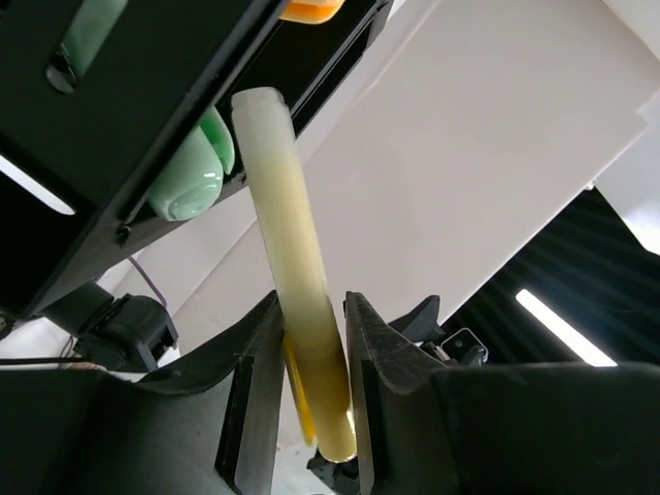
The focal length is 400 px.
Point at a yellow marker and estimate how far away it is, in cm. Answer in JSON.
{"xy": [262, 118], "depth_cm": 11.4}
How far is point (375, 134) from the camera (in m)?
0.728
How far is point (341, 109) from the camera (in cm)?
71.5
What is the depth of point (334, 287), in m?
0.810
